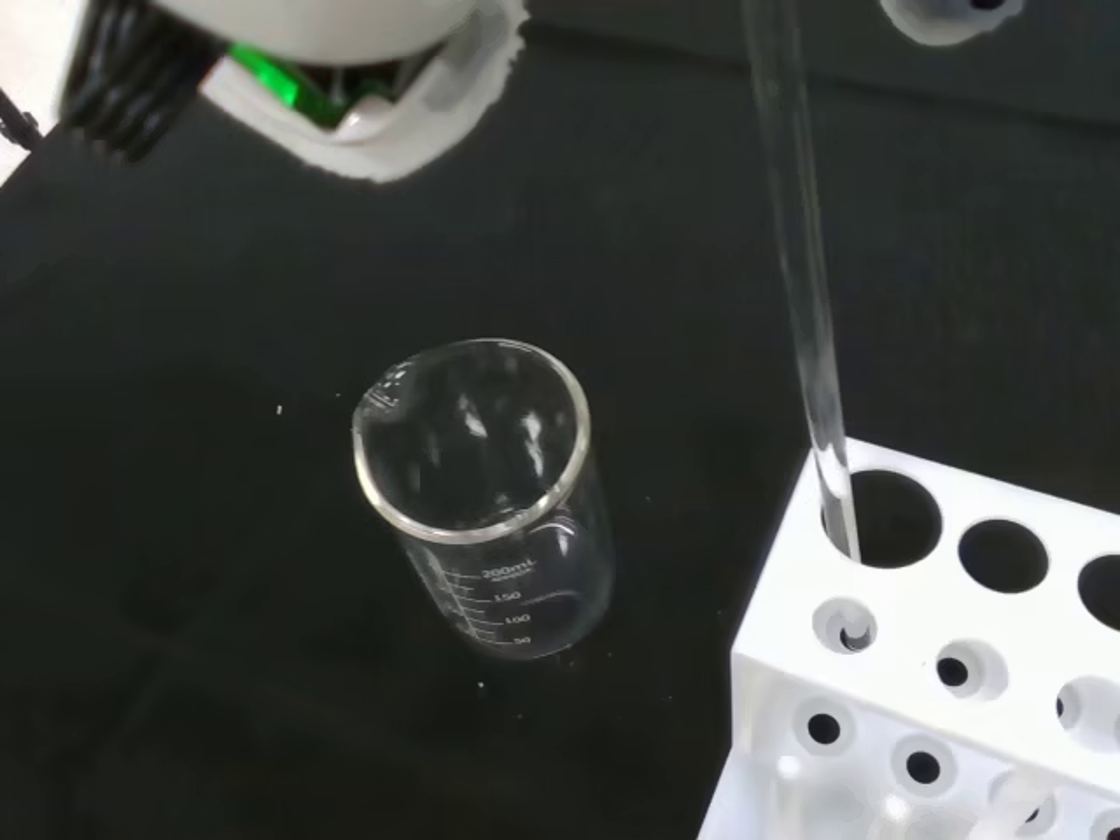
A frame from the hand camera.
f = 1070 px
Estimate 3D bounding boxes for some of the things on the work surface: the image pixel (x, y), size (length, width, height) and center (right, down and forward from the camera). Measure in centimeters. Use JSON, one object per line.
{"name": "clear glass beaker", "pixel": [476, 454], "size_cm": [6.8, 6.5, 9.6], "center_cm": [-1.8, 3.0, 34.2]}

